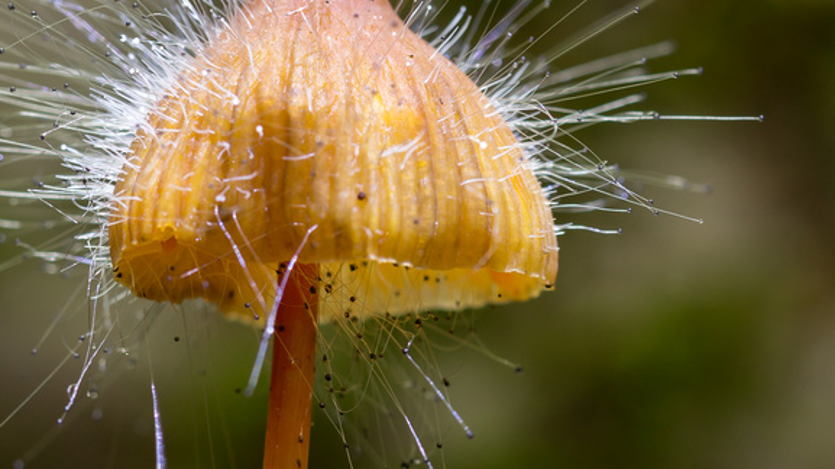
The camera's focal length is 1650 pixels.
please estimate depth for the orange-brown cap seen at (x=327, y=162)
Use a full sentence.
The orange-brown cap seen at (x=327, y=162) appears at a camera distance of 5.4 cm.
